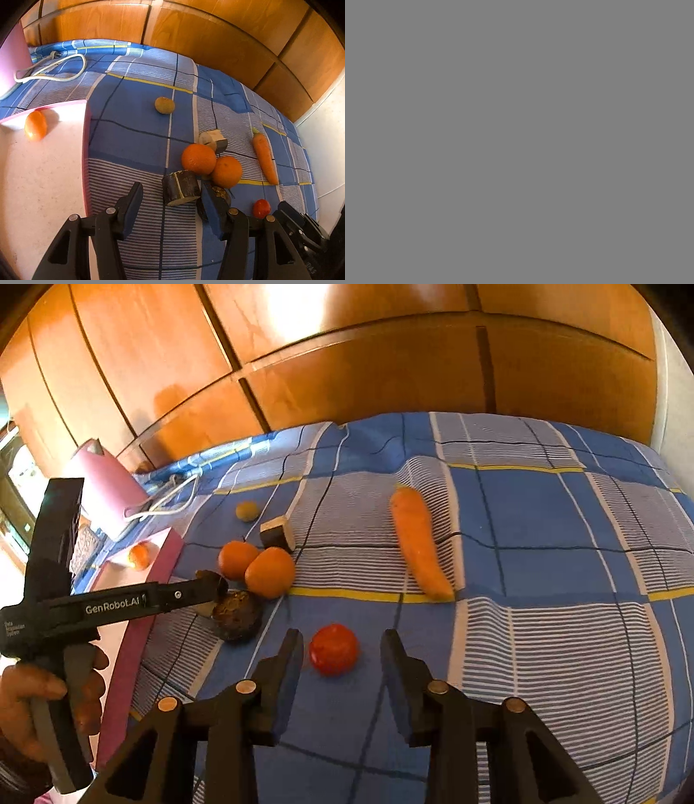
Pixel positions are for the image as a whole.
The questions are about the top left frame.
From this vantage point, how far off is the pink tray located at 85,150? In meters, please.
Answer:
0.114 m.
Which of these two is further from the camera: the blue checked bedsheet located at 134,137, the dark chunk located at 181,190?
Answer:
The blue checked bedsheet.
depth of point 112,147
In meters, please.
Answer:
0.141 m.
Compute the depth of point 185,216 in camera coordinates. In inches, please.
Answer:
5.0 in.
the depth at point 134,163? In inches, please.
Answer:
5.6 in.
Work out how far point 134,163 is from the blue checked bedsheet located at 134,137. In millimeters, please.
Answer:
34 mm.
